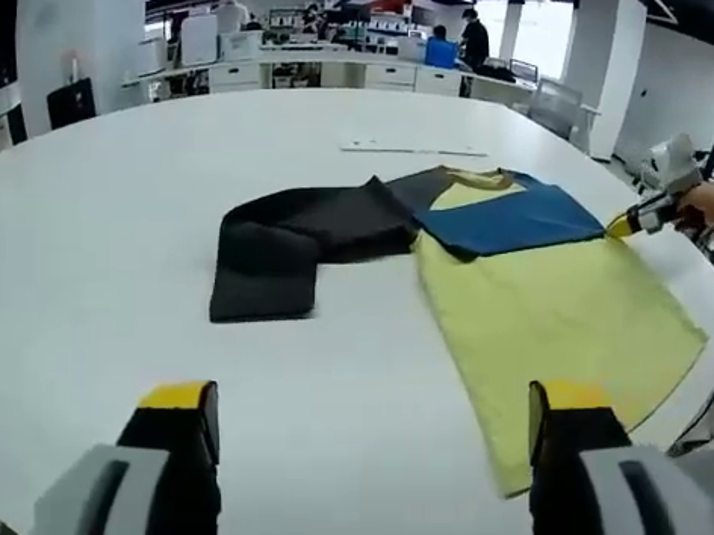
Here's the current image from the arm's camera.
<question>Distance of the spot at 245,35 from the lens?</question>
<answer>That's 169.8 centimeters.</answer>
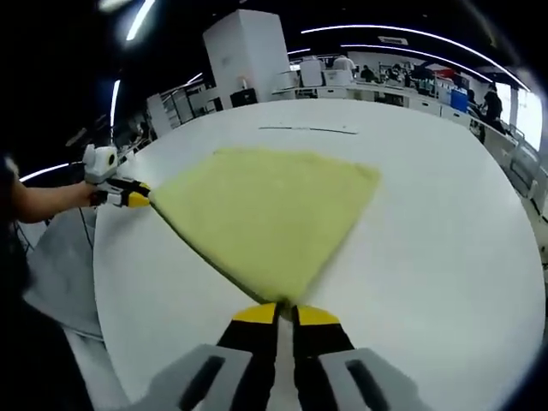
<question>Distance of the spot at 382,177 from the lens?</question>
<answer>That's 21.6 centimeters.</answer>
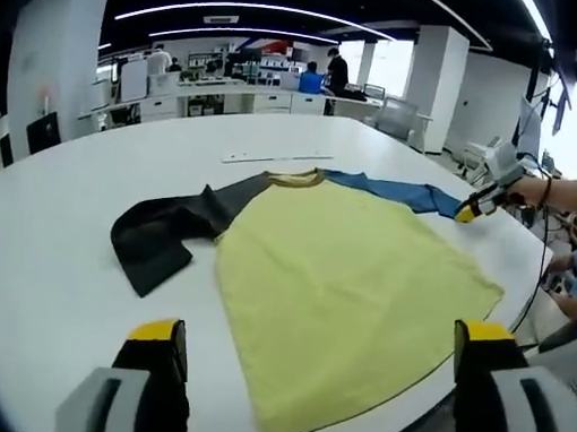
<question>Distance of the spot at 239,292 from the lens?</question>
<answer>That's 24.7 centimeters.</answer>
